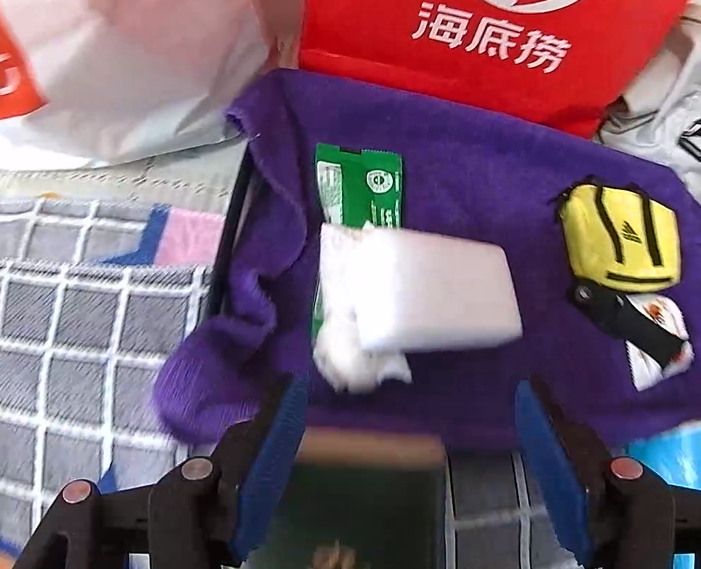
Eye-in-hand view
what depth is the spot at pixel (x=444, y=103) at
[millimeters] 262
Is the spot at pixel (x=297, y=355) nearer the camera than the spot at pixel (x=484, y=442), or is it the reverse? spot at pixel (x=484, y=442)
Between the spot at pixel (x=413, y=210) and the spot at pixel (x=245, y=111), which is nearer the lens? spot at pixel (x=245, y=111)
